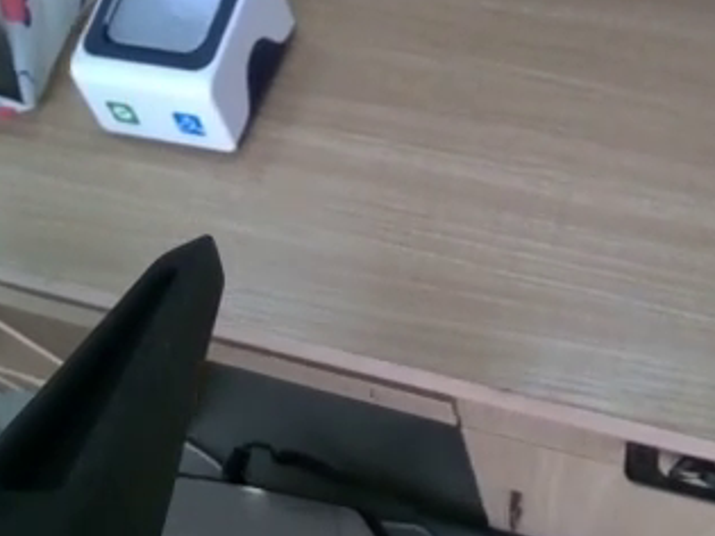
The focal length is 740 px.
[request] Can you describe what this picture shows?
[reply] A dark pointed gripper finger reaches in front of a wood-grain counter with a small boxy device near its top left corner, and there are cables and dark equipment below the counter's edge.
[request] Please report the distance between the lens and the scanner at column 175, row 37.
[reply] about 44.4 cm
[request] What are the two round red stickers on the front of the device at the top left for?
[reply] They aren't round and red; they're squarish, one green and one blue.
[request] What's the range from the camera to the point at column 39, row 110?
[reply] about 51.1 cm
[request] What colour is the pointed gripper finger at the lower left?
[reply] Black
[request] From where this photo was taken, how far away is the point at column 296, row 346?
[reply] about 41.5 cm
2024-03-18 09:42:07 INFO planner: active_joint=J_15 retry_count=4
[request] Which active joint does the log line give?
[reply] J_15
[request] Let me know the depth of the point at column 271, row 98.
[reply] about 48.5 cm
